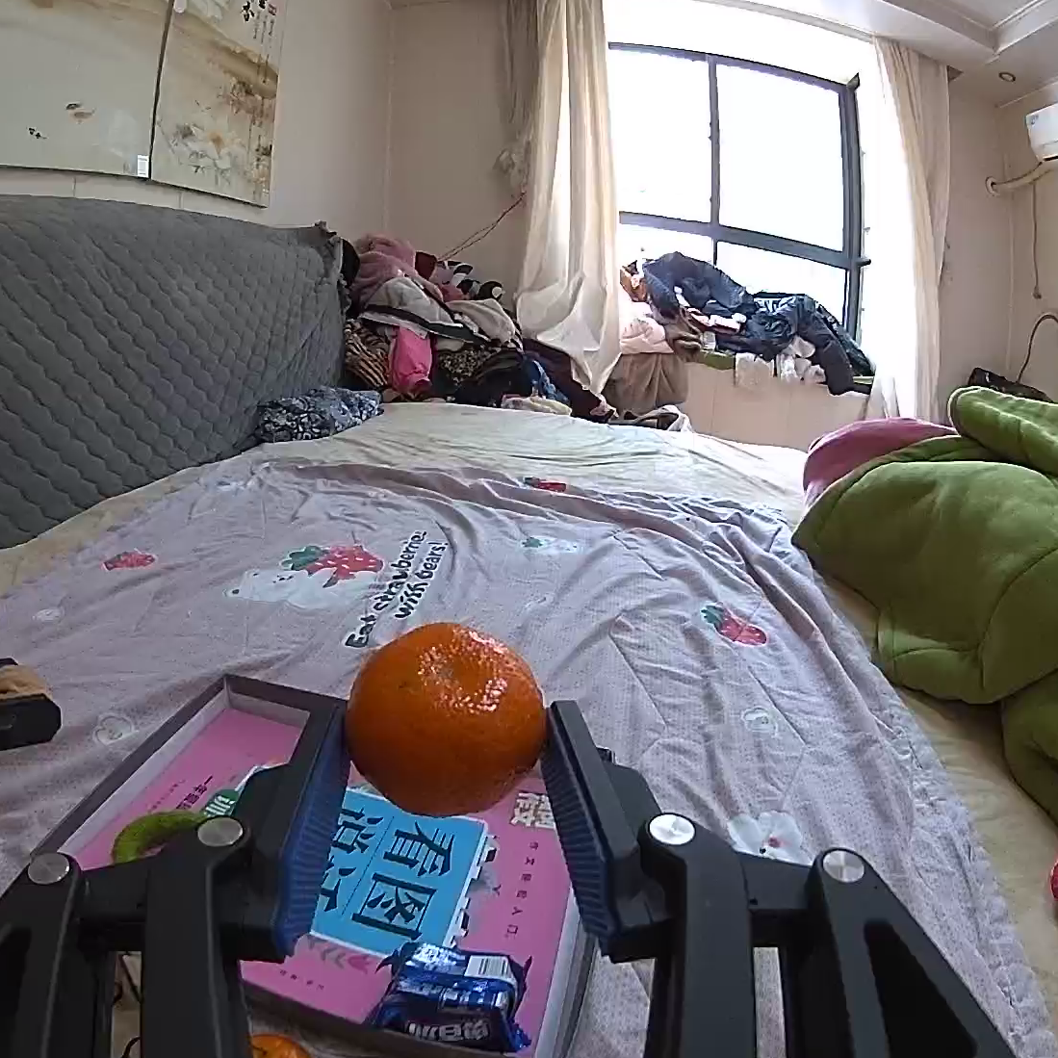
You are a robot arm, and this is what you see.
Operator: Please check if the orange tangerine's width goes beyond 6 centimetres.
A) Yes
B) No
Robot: B
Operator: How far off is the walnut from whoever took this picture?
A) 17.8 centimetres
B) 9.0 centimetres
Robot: A
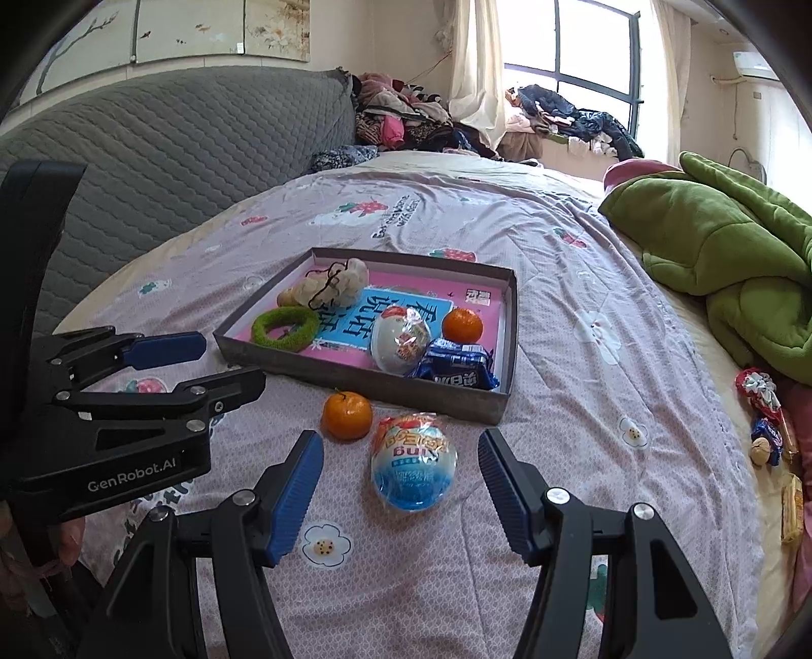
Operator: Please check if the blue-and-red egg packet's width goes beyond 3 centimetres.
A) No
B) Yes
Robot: B
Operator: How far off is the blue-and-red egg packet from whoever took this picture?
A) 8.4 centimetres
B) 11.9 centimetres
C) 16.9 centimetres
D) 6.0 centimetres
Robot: C
